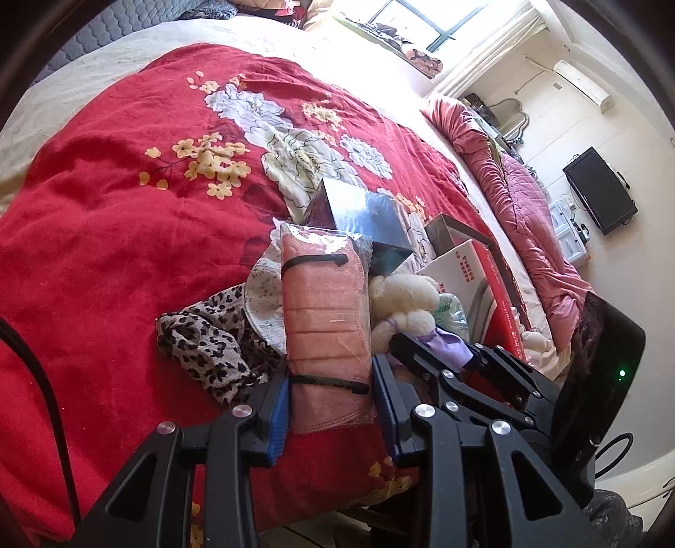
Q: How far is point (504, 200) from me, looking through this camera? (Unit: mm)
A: Estimated at 789 mm.
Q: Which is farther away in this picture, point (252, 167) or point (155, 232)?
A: That's point (252, 167).
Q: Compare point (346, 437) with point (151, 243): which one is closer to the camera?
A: Point (151, 243).
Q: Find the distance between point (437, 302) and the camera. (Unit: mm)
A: It's roughly 196 mm from the lens.
